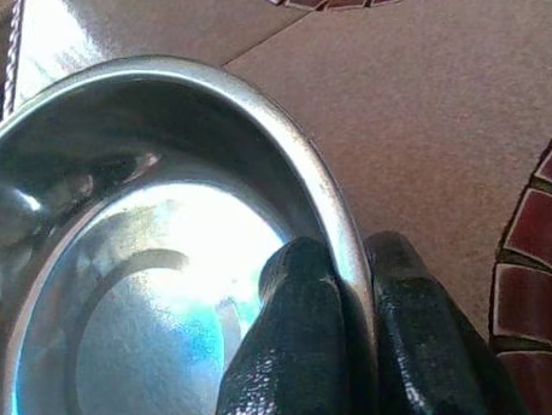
<question>At what distance from the camera does the spot at column 538, row 319 appear, in centimetres?</question>
<answer>11.1</answer>
<question>How far away does the spot at column 492, row 153 sit from the point where this was shot, in centimetres?</question>
<answer>12.9</answer>
<question>From this vantage point, how far off is the spot at column 265, row 323, in centimetres?</question>
<answer>6.7</answer>
<question>Is the spot at column 92, row 116 out past 7cm from the camera? Return a boolean.</question>
<answer>True</answer>
<question>Give the 3D distance separating the spot at column 538, row 319 and the spot at column 158, row 272. Measure in centimetres.</question>
<answer>10.6</answer>
<question>Depth to the spot at column 116, row 279, please. Measure in centimetres.</question>
<answer>15.7</answer>
<question>Guess how far the spot at column 158, row 272 is from the lens. Measure in centimetres.</question>
<answer>15.0</answer>
